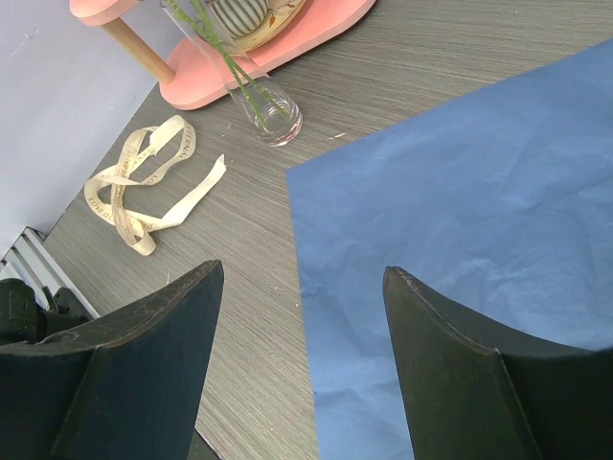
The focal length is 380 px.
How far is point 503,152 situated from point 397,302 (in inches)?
12.27

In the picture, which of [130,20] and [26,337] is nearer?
[26,337]

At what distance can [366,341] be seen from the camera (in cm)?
36.1

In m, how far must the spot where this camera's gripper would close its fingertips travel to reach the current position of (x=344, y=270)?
0.254

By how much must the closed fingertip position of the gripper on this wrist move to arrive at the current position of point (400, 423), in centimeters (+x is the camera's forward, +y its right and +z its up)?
(17.3, 8.3, -15.0)

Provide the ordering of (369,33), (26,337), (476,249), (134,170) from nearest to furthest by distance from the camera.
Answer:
(476,249), (26,337), (369,33), (134,170)

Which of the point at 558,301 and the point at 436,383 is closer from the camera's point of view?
the point at 436,383

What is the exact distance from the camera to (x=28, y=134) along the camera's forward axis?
64.1cm

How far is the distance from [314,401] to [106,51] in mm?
689

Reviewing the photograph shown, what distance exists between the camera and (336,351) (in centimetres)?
36.9

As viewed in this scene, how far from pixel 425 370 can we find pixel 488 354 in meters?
0.037

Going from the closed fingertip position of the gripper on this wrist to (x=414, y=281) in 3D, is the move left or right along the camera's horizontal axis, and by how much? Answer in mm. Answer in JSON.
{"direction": "right", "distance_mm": 37}

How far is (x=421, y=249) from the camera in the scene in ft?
1.219

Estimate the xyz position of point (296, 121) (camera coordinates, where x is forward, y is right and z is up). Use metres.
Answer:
(0.494, -0.015, 0.143)

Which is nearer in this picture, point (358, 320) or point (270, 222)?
point (358, 320)

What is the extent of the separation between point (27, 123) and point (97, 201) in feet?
0.626

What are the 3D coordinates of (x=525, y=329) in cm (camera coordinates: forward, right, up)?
(31.0, 18.1, -8.3)

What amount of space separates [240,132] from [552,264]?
0.419 m

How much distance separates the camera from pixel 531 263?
0.326m

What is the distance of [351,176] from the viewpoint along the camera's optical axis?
439mm

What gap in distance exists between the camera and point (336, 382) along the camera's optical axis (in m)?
0.358

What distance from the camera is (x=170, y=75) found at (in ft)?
2.044

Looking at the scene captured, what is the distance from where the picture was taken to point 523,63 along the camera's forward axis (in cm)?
39.8

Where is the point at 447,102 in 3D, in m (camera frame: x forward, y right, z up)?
(0.420, 0.158, 0.144)

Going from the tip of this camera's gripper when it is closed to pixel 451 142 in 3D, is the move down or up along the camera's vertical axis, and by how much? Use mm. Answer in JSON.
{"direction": "up", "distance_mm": 111}

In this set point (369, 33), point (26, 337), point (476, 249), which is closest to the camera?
point (476, 249)

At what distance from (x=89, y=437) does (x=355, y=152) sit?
0.414m
